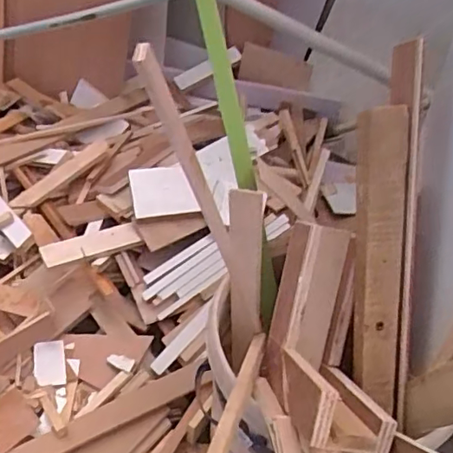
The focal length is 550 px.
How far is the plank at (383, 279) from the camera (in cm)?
56.5
